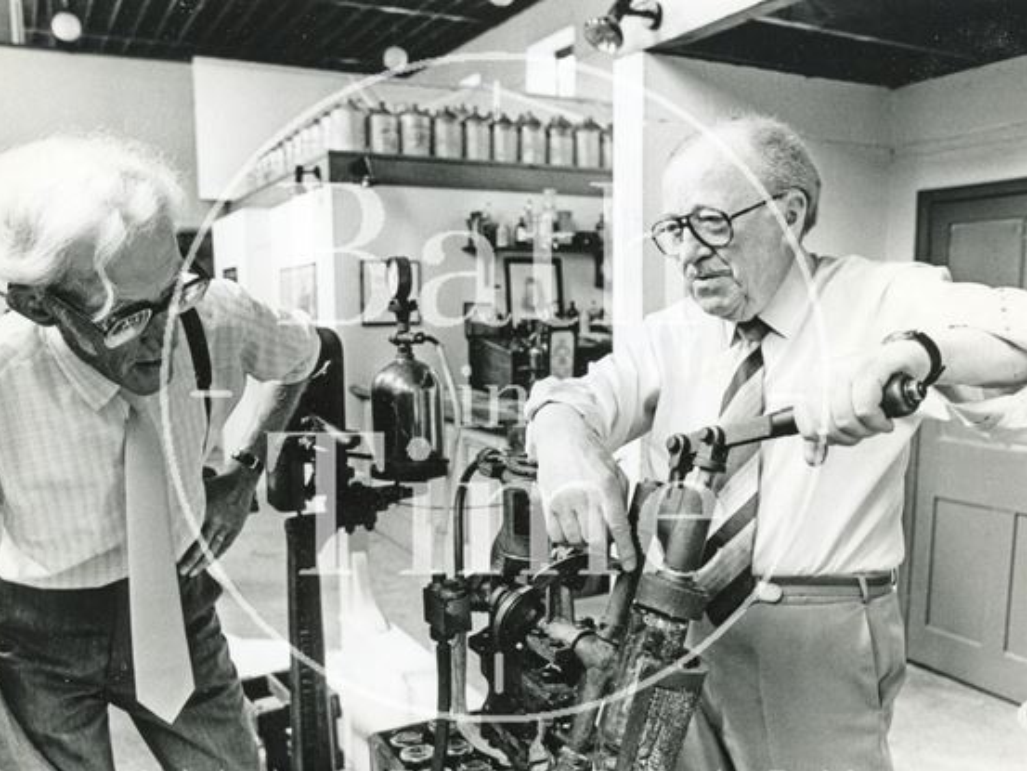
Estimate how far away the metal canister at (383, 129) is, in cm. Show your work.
Opposite edges: (382, 104), (383, 154)
Physical span ≈ 29.6 cm
Span in pixels = √((383 − 382)² + (154 − 104)²) = 50 px
Focal length ≈ 880 px
Depth = focal length × physical span ÷ span in pixels = 880 × 29.6 ÷ 50 = 521.0 cm
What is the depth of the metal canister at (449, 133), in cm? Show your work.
Opposite edges: (447, 107), (447, 159)
Physical span ≈ 31.7 cm
Span in pixels = 159 − 107 = 52 px
Depth = focal length × physical span ÷ span in pixels = 880 × 31.7 ÷ 52 = 536.5 cm
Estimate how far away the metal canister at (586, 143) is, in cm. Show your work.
Opposite edges: (588, 118), (587, 168)
Physical span ≈ 33.8 cm
Span in pixels = √((588 − 587)² + (168 − 118)²) = 50 px
Depth = focal length × physical span ÷ span in pixels = 880 × 33.8 ÷ 50 = 594.9 cm
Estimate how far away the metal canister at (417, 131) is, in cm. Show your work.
Opposite edges: (415, 105), (415, 156)
Physical span ≈ 30.9 cm
Span in pixels = 156 − 105 = 51 px
Depth = focal length × physical span ÷ span in pixels = 880 × 30.9 ÷ 51 = 533.2 cm
